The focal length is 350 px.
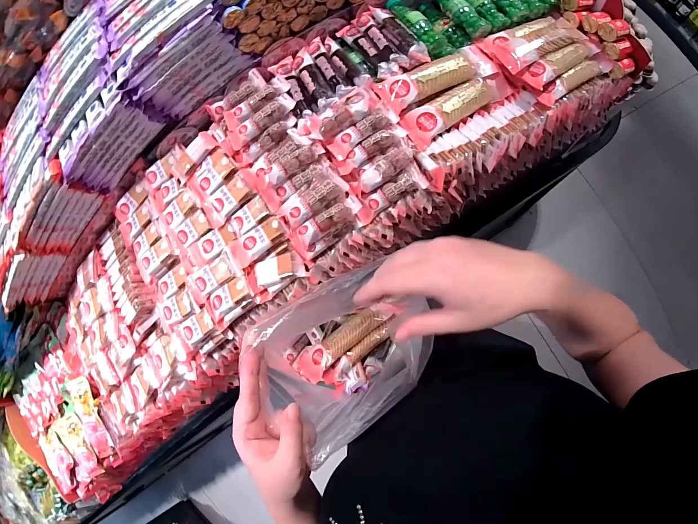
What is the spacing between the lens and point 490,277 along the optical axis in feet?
0.68

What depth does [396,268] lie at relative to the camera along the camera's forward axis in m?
0.24

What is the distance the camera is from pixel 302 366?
1.519 ft

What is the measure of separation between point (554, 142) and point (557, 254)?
34.71 inches

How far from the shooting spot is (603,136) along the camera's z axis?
59.5 cm

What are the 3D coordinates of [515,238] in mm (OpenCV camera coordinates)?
(663, -106, 1285)

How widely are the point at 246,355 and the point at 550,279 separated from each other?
0.23m

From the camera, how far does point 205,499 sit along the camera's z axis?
1.46 meters

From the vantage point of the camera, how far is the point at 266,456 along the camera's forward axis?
0.769 ft

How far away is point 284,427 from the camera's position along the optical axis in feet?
0.80

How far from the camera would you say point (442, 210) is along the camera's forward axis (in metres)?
0.42

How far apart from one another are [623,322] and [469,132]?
0.883 feet

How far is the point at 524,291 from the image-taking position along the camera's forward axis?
0.21 m

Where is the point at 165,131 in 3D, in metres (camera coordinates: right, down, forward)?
(-0.242, -0.168, 0.376)

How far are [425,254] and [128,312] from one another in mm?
379

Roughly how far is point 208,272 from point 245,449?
0.19 metres

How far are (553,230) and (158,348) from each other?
135.1 cm

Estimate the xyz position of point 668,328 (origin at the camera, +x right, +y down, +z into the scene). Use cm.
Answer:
(141.3, 26.6, 103.7)
